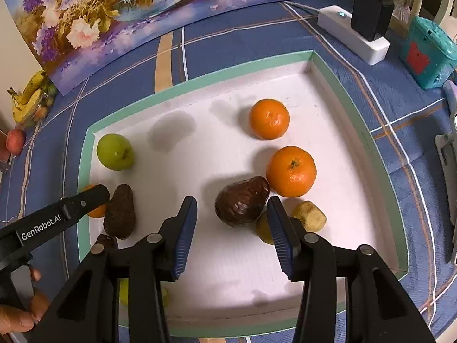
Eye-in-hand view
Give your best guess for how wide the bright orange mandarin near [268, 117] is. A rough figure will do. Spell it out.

Three centimetres

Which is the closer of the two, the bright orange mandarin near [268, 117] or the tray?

The bright orange mandarin

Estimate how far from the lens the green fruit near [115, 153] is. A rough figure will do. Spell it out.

Seventeen centimetres

